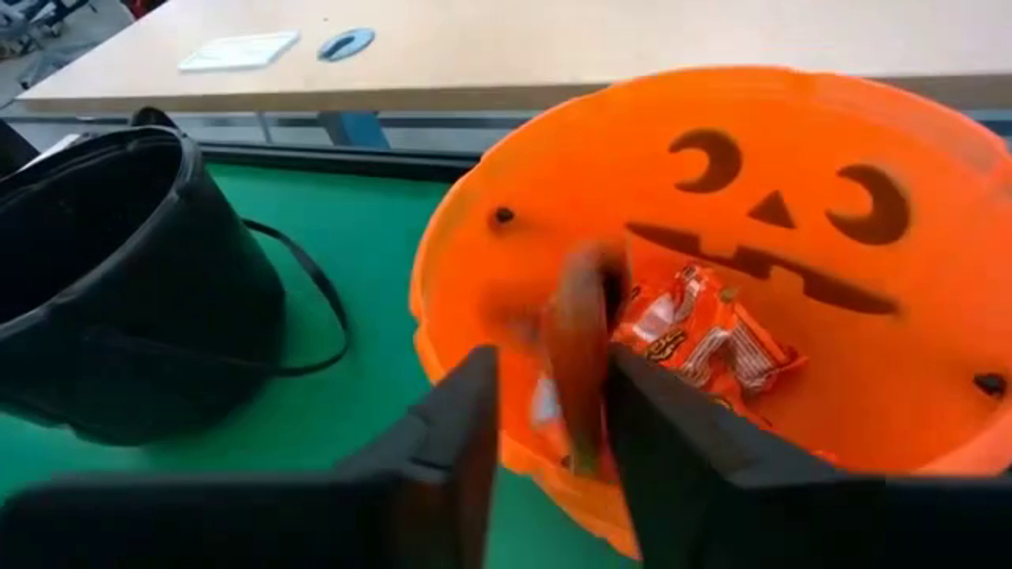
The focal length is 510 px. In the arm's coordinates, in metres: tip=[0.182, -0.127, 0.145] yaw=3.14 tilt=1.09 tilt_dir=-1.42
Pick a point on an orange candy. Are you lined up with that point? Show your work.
Orange candy: at (577, 372)
Where the gripper would land if lowered vertically: (630, 548)
Offset right in the picture: about 0.006 m (measured in the arm's xy plane; from this camera angle, the point appears left of the landing spot)
Offset up in the picture: about -0.007 m (measured in the arm's xy plane; from this camera angle, the point appears above the landing spot)
Picture right, in the arm's axes = (cos(yaw), sin(yaw)) = (cos(3.14), sin(3.14)) = (-1.000, 0.002)
Picture up, in the arm's axes = (-sin(yaw), cos(yaw)) = (-0.002, -1.000)
Move = offset right * picture right + offset up * picture up = 0.006 * (-1.000, 0.002) + (-0.007) * (-0.002, -1.000) = (-0.006, 0.007) m
Target = tip + move = (0.182, -0.127) + (-0.006, 0.007) = (0.176, -0.120) m
Distance to move = sqrt((-0.006)^2 + 0.007^2) = 0.009 m
Lined up (within 0.02 m)? 0.009 < 0.02, so yes
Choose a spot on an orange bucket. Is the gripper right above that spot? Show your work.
Orange bucket: at (886, 271)
Where the gripper would land if lowered vertically: (630, 548)
Offset right in the picture: about 0.114 m
Offset up in the picture: about 0.070 m
Picture right, in the arm's axes = (cos(yaw), sin(yaw)) = (cos(3.14), sin(3.14)) = (-1.000, 0.002)
Picture up, in the arm's axes = (-sin(yaw), cos(yaw)) = (-0.002, -1.000)
Move = offset right * picture right + offset up * picture up = 0.114 * (-1.000, 0.002) + 0.070 * (-0.002, -1.000) = (-0.114, -0.070) m
Target = tip + move = (0.182, -0.127) + (-0.114, -0.070) = (0.068, -0.197) m
Distance to move = sqrt((-0.114)^2 + (-0.070)^2) = 0.134 m
Lined up (within 0.02 m)? 0.134 >= 0.02, so no
